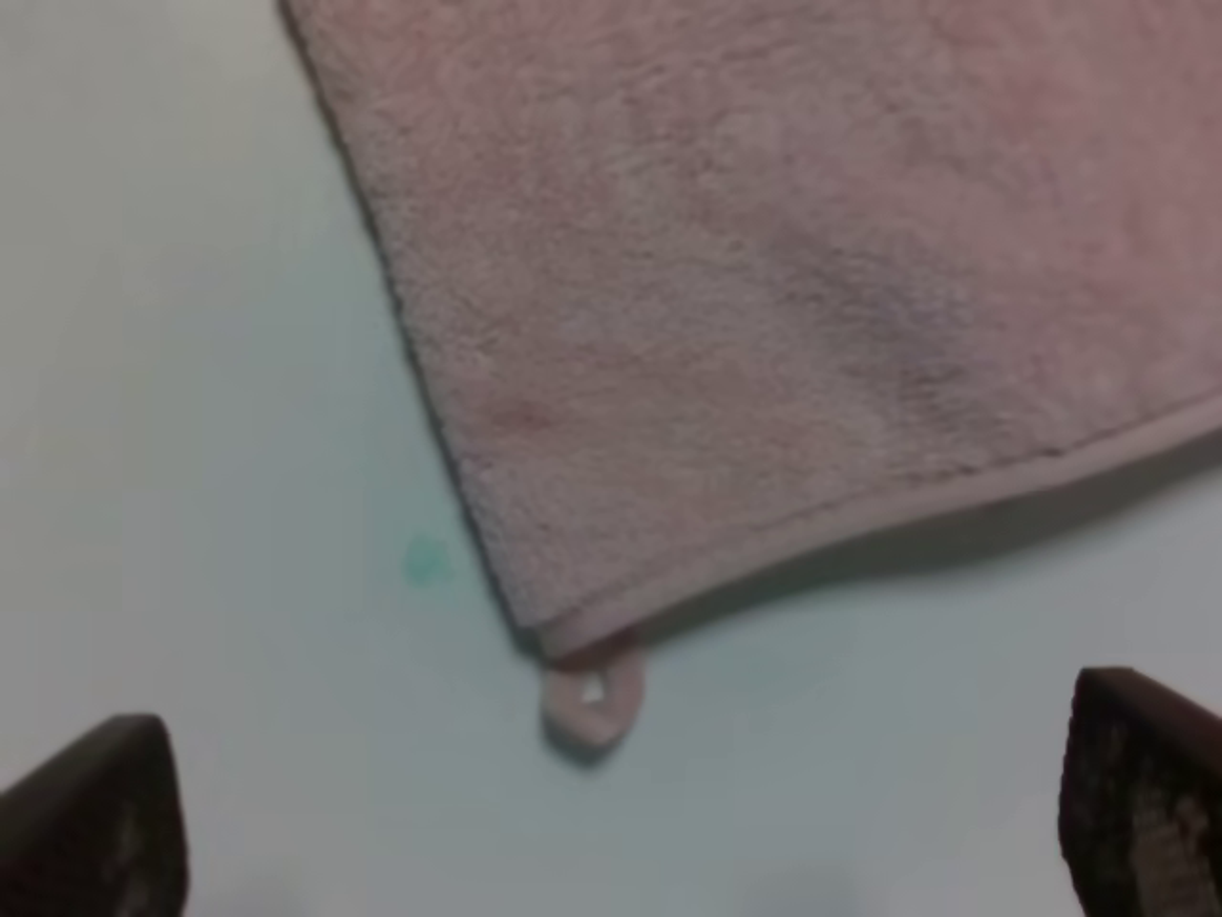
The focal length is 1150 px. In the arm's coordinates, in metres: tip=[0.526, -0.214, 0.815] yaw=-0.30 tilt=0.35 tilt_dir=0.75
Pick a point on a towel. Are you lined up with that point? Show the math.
Towel: pixel (770, 281)
Spot straight below the gripper: (550, 607)
Gap right in the picture ~ 0.039 m
Gap up in the picture ~ 0.056 m
Picture right, in the arm's axes = (cos(yaw), sin(yaw)) = (cos(-0.30), sin(-0.30)) = (0.955, -0.296)
Picture up, in the arm's axes = (-sin(yaw), cos(yaw)) = (0.296, 0.955)
Move = gap right * picture right + gap up * picture up = 0.039 * (0.955, -0.296) + 0.056 * (0.296, 0.955) = (0.054, 0.042) m
Goal = tip + move = (0.526, -0.214) + (0.054, 0.042) = (0.580, -0.172) m
Distance to move = sqrt(0.054**2 + 0.042**2) = 0.068 m
Lined up (within 0.02 m)? 0.068 >= 0.02, so no
